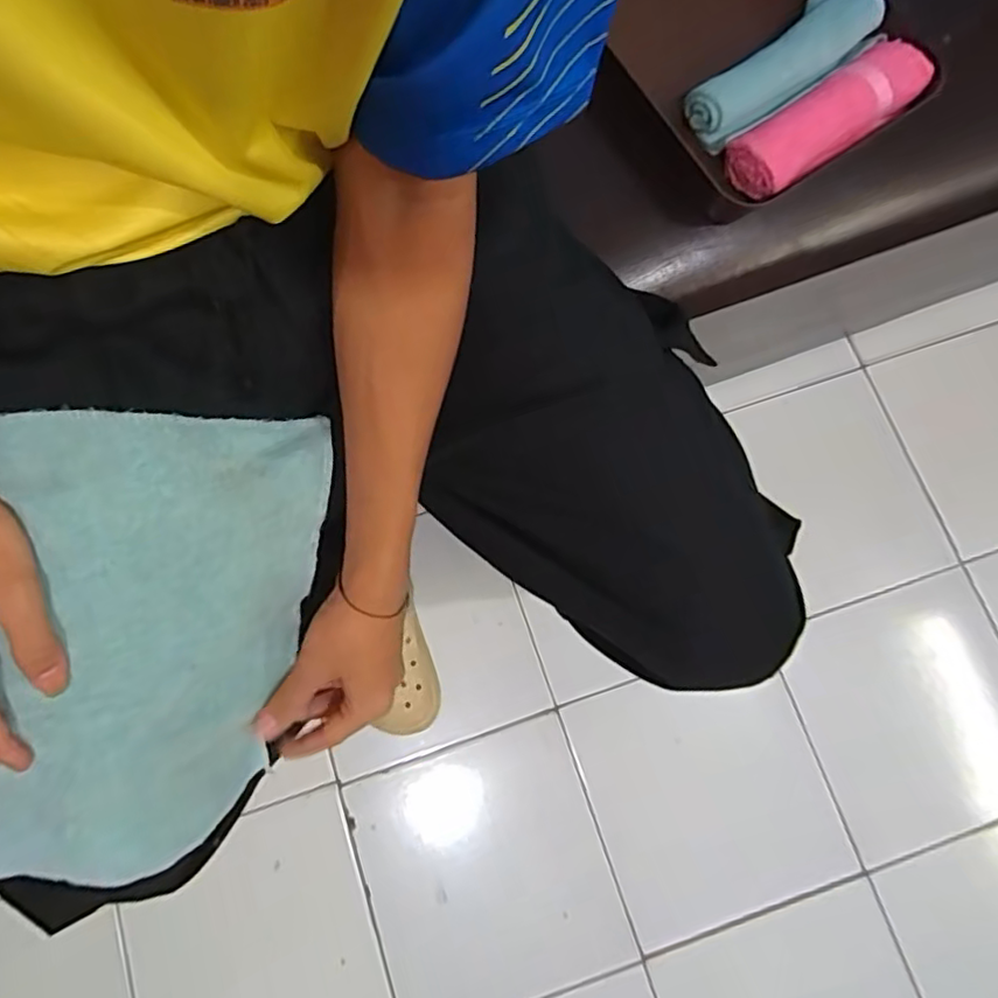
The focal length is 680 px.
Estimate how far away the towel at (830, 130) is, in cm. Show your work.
Opposite edges: (732, 187), (926, 52)
Real size ≈ 16.2 cm
Size in the image = √((926 - 732)² + (187 - 52)²) = 236 px
Depth = focal length × real size / size in the image = 680 × 16.2 / 236 = 46.7 cm
